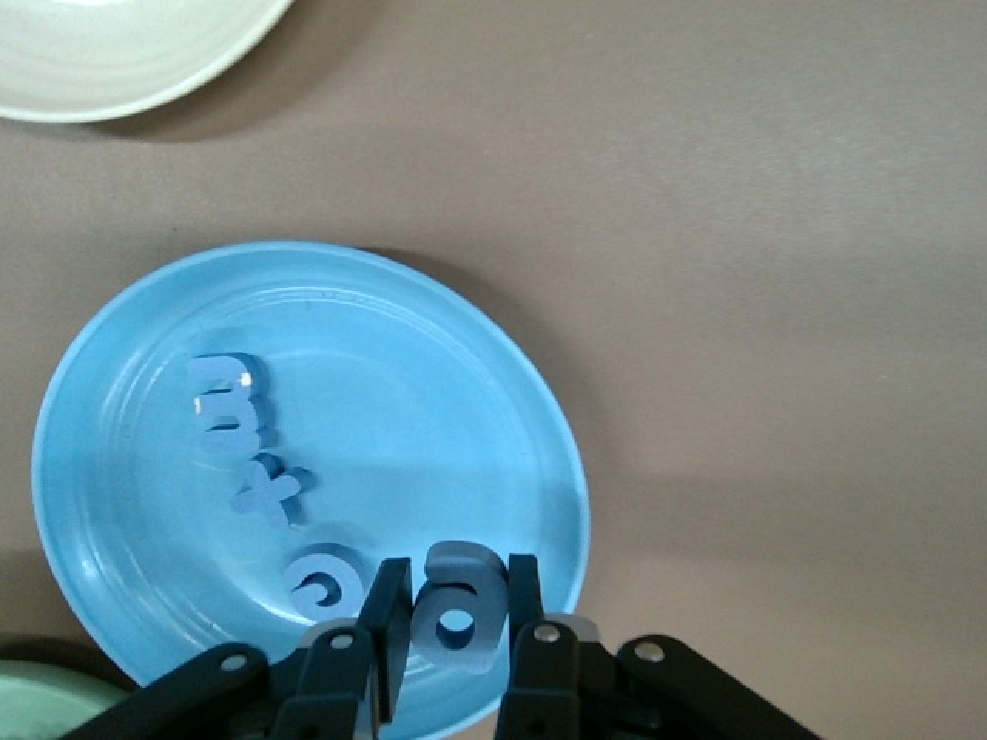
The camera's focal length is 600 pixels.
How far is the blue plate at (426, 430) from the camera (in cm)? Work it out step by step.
Real size: about 18.3 cm
Opposite edges: (34, 490), (555, 401)
Apparent size = sqrt((555 - 34)^2 + (490 - 401)^2) = 529 px
Distance = focal length * real size / apparent size = 600 * 18.3 / 529 = 20.8 cm
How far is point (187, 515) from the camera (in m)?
0.23
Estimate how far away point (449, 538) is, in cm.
22.8
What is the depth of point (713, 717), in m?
0.09
